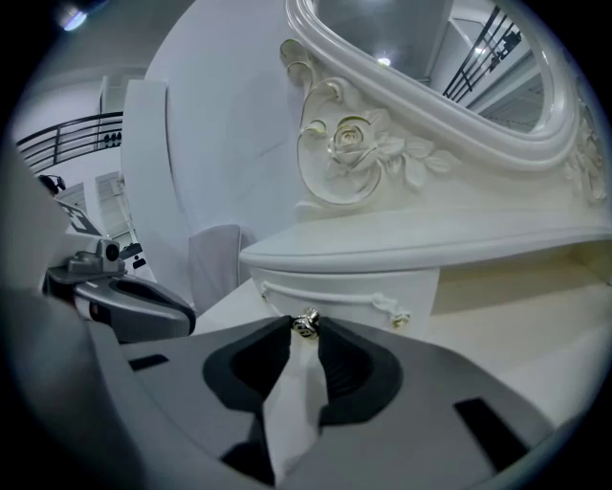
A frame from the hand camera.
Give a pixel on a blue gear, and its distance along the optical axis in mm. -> I don't see any blue gear in this image.
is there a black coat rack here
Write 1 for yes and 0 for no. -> 0
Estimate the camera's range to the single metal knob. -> The single metal knob sits 104 millimeters from the camera.
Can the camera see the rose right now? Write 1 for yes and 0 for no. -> 1
